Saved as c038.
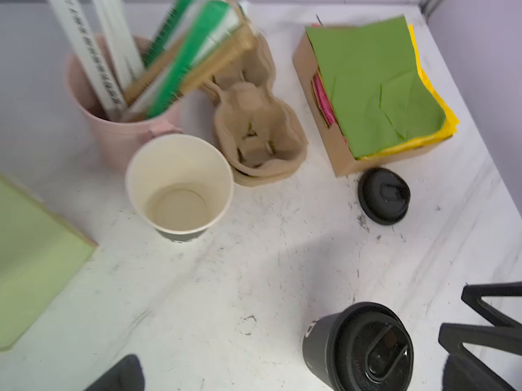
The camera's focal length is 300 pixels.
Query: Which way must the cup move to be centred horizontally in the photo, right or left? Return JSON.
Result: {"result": "right"}
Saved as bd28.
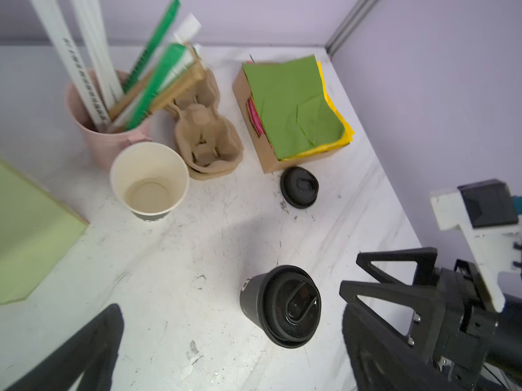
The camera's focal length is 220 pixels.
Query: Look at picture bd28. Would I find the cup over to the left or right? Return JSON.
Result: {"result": "left"}
